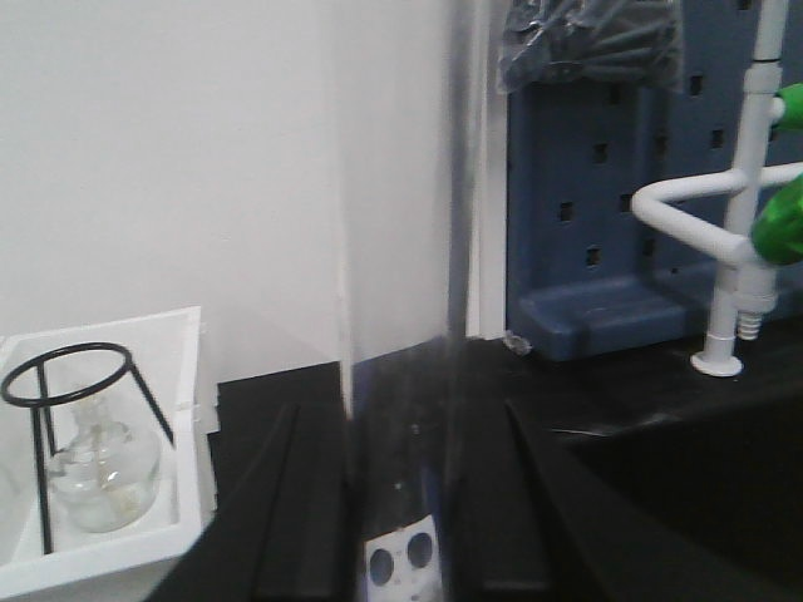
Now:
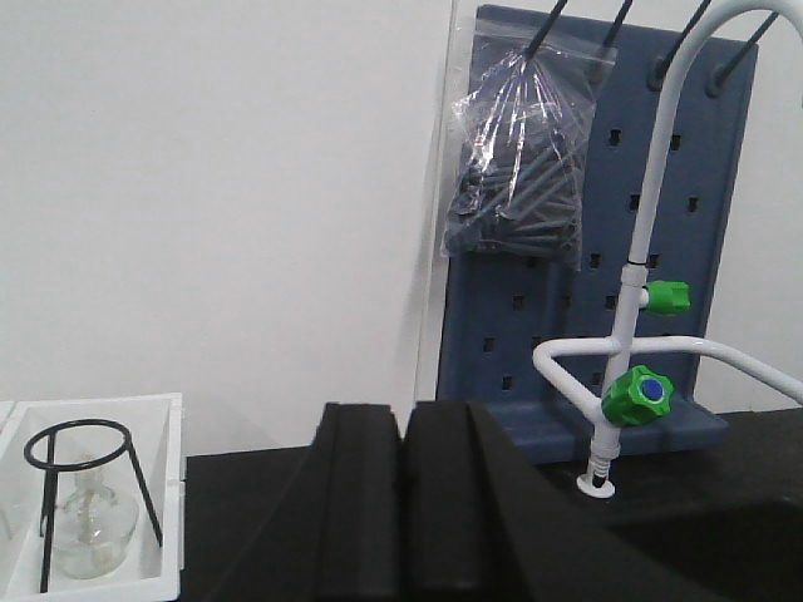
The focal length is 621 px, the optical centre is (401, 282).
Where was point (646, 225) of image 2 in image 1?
[779, 4]
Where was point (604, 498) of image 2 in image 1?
[730, 376]
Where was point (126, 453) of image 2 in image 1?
[132, 378]
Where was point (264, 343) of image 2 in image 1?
[290, 239]
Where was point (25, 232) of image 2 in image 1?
out of view
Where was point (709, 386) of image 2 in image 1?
out of view
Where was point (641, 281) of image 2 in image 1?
[774, 86]
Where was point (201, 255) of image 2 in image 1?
[196, 136]
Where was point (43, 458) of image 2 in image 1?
[29, 394]
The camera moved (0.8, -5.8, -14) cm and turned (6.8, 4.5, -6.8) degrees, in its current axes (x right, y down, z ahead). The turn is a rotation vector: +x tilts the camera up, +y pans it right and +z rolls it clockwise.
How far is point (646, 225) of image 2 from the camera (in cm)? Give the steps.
Match in image 1: (779, 4)
Lens distortion: small
Without the rotation = (779, 4) rotated by (-6.8, -4.5, 6.8) degrees = (725, 137)
Disparity in y = 137 − 225 = -88 px
Pixels from centre = 137 − 282 = -145 px
Depth = (focal length × move down − pixels from centre × move ahead) ÷ disparity = (621 × (-5.8) − (-145) × (-14)) ÷ (-88) = (-3601.8 − 2030) ÷ (-88) = -5631.8 ÷ (-88) = 64.0 cm
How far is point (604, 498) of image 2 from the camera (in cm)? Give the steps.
Match in image 1: (730, 376)
Lens distortion: small
Without the rotation = (730, 376) rotated by (-6.8, -4.5, 6.8) degrees = (661, 484)
Disparity in x = 661 − 604 = 57 px
Pixels from centre = 661 − 401 = 260 px
Depth = (focal length × move right − pixels from centre × move ahead) ÷ disparity = (621 × 0.8 − 260 × (-14)) ÷ 57 = (496.8 − (-3640)) ÷ 57 = 4136.8 ÷ 57 = 72.6 cm
